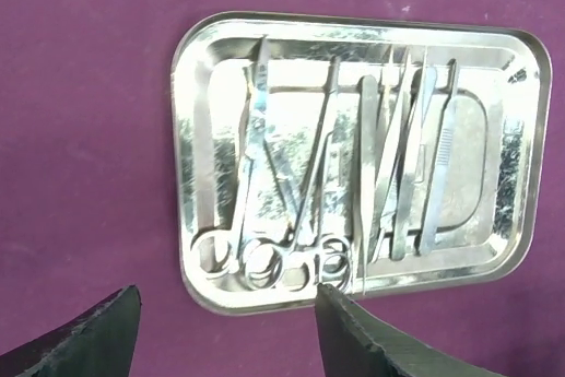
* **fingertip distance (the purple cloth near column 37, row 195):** 127 millimetres
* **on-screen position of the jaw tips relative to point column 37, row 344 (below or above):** above
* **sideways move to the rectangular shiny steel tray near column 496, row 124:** 174 millimetres to the right
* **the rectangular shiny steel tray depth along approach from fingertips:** 155 millimetres
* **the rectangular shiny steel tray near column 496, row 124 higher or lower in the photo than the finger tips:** higher
